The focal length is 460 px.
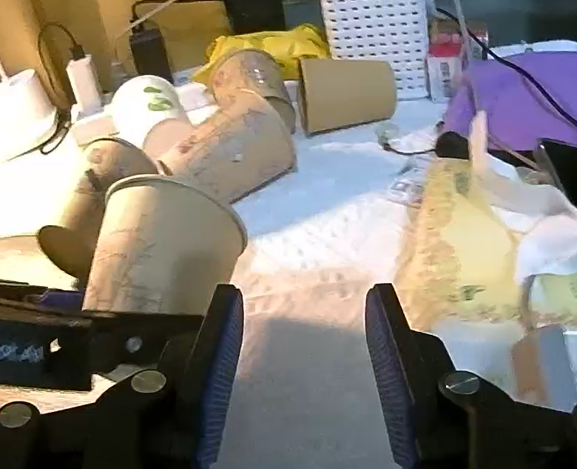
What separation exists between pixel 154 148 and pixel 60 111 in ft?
0.883

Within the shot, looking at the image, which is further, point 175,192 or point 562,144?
point 562,144

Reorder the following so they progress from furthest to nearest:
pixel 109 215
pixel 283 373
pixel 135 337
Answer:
pixel 283 373 → pixel 109 215 → pixel 135 337

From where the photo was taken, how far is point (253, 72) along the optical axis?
395 millimetres

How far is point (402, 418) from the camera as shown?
0.079 m

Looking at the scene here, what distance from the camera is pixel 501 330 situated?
170 mm

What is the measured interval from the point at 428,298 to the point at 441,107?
0.874 ft

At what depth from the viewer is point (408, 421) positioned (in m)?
0.075

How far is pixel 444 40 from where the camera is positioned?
39.2 cm

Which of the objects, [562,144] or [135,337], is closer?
[135,337]

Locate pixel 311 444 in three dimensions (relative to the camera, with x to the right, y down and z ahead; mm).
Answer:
(10, 97, 194)

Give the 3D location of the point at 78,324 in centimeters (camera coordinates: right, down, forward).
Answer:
(-6.0, 2.7, 11.9)

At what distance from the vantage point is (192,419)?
0.077 m

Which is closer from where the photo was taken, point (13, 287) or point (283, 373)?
point (13, 287)

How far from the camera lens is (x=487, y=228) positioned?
0.212 metres

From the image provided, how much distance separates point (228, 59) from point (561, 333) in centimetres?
37.7

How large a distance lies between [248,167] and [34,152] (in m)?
0.334

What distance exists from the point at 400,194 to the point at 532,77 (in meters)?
0.170

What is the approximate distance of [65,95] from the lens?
544 mm

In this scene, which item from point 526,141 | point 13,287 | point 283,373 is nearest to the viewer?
point 13,287

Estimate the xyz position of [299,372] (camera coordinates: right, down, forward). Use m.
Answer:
(0.005, 0.071, 0.226)

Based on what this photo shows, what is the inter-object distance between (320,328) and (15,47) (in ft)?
1.708

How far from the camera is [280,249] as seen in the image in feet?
0.985
